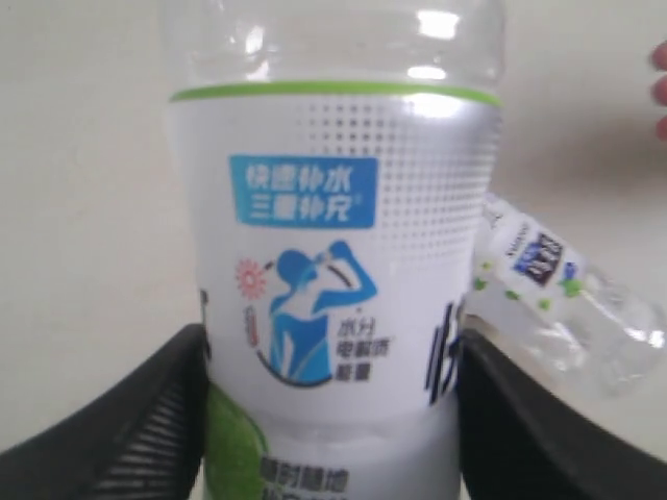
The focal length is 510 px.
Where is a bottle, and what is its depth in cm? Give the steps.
Position in the image: (596, 335)
Edges: (525, 348), (586, 261)
Apparent span = √((586 - 525)² + (348 - 261)²) = 106 px
Actual span ≈ 5.5 cm
Depth = focal length · actual span / apparent span = 510 · 5.5 / 106 = 26.5 cm
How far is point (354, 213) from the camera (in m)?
0.070
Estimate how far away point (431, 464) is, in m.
0.088
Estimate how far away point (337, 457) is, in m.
0.079
